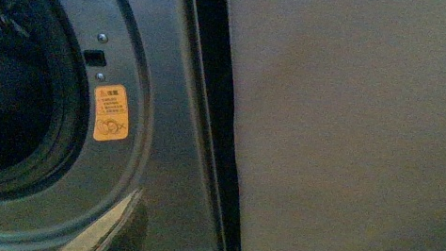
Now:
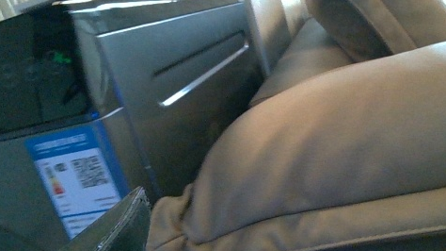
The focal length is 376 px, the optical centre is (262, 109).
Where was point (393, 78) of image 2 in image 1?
out of view
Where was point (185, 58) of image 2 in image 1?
out of view
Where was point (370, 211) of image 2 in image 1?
out of view
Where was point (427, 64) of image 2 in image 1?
out of view
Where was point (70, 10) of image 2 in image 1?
out of view
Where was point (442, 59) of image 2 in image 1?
out of view
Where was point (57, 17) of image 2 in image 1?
out of view
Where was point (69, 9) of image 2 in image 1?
out of view
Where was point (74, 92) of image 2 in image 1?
out of view
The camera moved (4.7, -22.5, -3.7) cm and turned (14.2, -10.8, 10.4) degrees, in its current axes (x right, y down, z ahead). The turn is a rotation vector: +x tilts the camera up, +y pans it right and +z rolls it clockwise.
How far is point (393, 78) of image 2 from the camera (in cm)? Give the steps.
In image 1: out of view, so can't triangulate
Depth by eye ≈ 31.2 cm
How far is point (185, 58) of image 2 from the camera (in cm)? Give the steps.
In image 1: out of view, so can't triangulate
Depth by eye ≈ 44.3 cm
